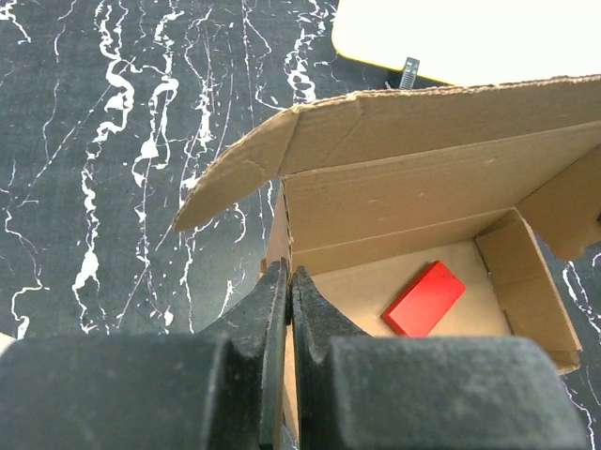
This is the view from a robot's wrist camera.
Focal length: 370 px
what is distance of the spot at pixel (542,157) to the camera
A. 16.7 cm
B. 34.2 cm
A
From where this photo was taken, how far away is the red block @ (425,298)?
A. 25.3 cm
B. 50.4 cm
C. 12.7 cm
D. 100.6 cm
A
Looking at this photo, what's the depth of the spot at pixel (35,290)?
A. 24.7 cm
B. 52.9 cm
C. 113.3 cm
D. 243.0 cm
A
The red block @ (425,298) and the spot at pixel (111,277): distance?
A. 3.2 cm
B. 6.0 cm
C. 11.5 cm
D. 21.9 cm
D
